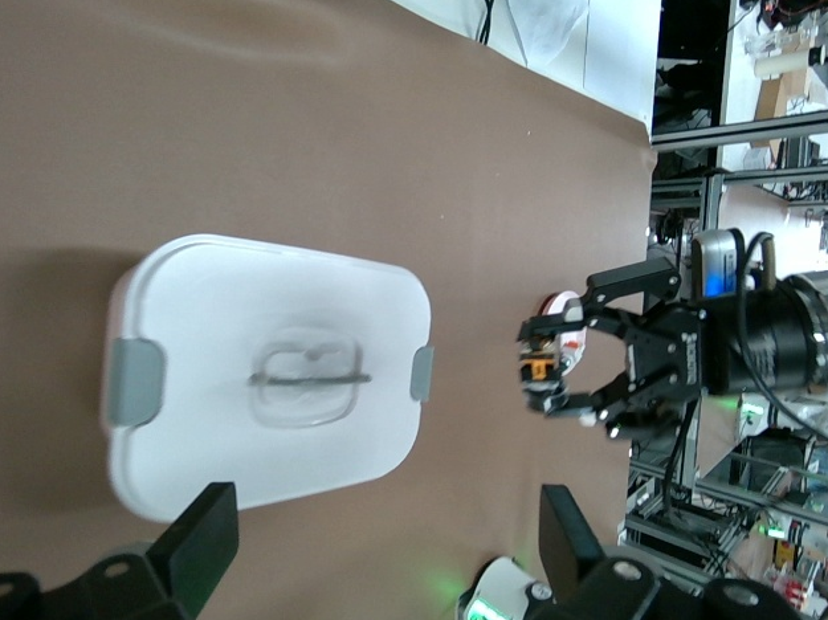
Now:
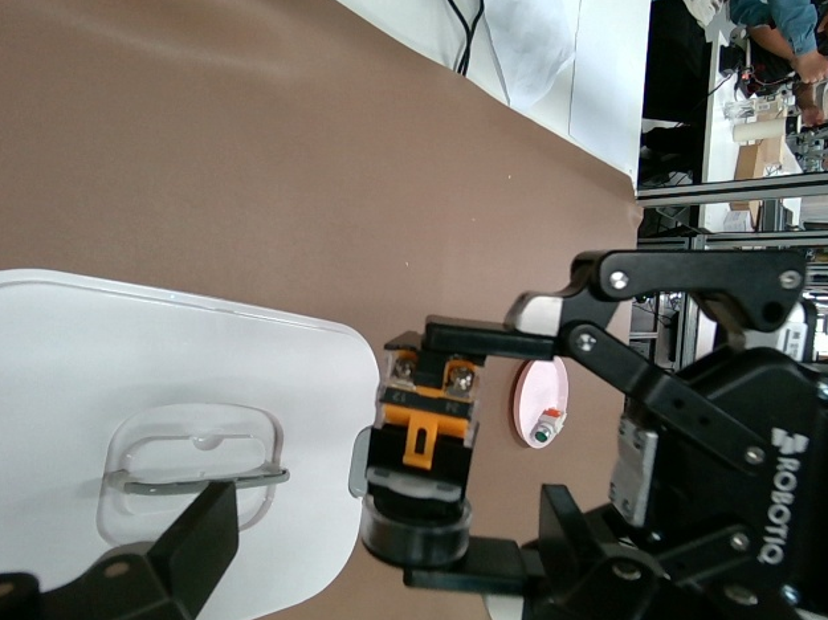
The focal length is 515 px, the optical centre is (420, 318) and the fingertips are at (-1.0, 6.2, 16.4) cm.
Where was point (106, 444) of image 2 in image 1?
[252, 353]
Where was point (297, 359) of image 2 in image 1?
[370, 294]
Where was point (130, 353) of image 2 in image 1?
[263, 291]
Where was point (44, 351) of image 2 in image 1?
[214, 290]
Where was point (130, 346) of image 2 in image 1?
[263, 286]
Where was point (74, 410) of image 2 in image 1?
[233, 330]
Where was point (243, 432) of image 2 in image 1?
[335, 349]
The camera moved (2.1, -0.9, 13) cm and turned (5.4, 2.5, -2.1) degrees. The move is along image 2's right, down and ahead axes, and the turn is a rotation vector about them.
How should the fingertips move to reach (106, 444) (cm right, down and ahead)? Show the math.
Same point in image 1: (252, 353)
Lens distortion: small
Without the rotation = (252, 353) rotated by (-5.4, -2.5, 2.1) degrees = (223, 396)
Parallax in x = 223 − 106 = 117 px
Pixels from centre = 223 − 420 = -197 px
Depth = (focal length × move right − pixels from centre × move ahead) ÷ parallax = (515 × 2.1 − (-197) × 13) ÷ 117 = (1081.5 − (-2561)) ÷ 117 = 3642.5 ÷ 117 = 31.1 cm
Right of the camera ≈ -19.2 cm
Down from the camera ≈ 7.7 cm
Offset = (right, down, depth) − fingertips = (-19.2, 7.7, 31.1) − (-1.0, 6.2, 16.4) = (-18.2, 1.5, 14.7) cm
Is that point where the fingertips would close? no
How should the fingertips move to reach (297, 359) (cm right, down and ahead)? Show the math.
Same point in image 1: (370, 294)
Lens distortion: small
Without the rotation = (370, 294) rotated by (-5.4, -2.5, 2.1) degrees = (347, 340)
Parallax in x = 347 − 297 = 50 px
Pixels from centre = 347 − 420 = -73 px
Depth = (focal length × move right − pixels from centre × move ahead) ÷ parallax = (515 × 2.1 − (-73) × 13) ÷ 50 = (1081.5 − (-949)) ÷ 50 = 2030.5 ÷ 50 = 40.6 cm
Right of the camera = (x − centre x) × depth ÷ focal length = (297 − 420) × 40.6 ÷ 515 = -9.7 cm
Down from the camera = (y − centre y) × depth ÷ focal length = (359 − 318) × 40.6 ÷ 515 = 3.2 cm
Offset = (right, down, depth) − fingertips = (-9.7, 3.2, 40.6) − (-1.0, 6.2, 16.4) = (-8.7, -3.0, 24.2) cm
Is that point where the fingertips would close? no
